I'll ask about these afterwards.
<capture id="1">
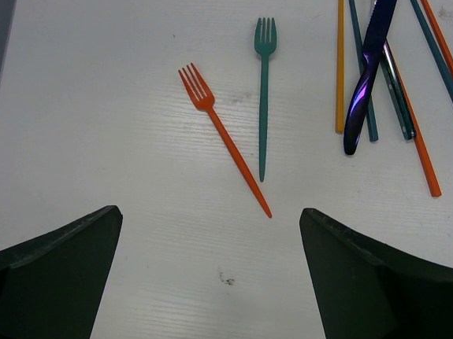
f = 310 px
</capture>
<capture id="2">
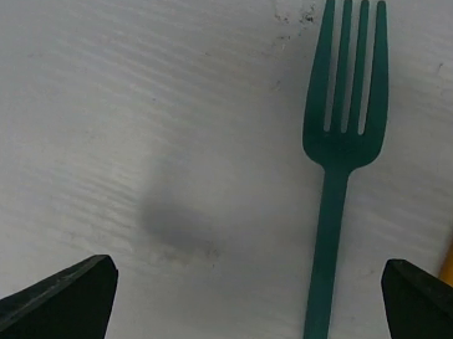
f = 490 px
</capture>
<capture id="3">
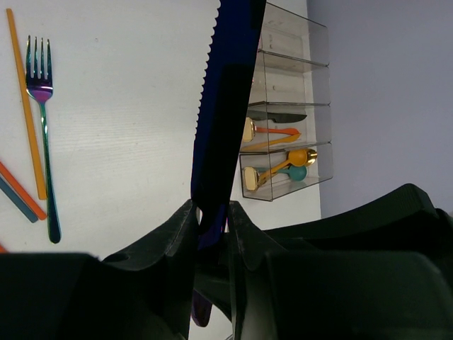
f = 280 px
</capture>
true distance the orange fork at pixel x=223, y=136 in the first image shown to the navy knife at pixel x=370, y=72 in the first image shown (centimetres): 15.9
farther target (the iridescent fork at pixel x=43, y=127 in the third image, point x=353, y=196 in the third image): point x=353, y=196 in the third image
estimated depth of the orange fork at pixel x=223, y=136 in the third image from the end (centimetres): 31.6
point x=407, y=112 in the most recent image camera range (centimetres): 55.7
